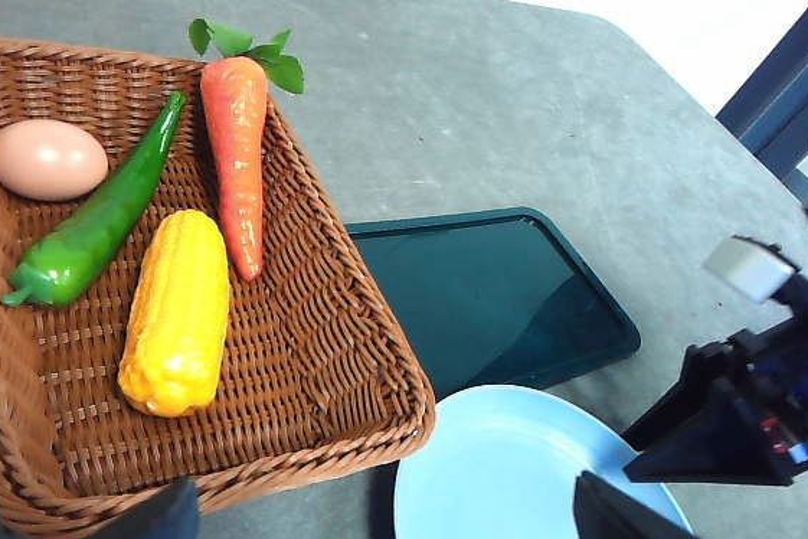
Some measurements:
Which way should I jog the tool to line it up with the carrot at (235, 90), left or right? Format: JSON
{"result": "left"}

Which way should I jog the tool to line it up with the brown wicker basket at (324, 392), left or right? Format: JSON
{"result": "left"}

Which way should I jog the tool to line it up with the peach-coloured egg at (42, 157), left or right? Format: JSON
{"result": "left"}

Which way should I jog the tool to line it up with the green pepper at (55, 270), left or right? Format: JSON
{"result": "left"}

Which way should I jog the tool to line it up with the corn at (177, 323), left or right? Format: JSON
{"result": "left"}

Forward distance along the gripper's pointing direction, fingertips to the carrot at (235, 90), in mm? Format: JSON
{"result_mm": 318}

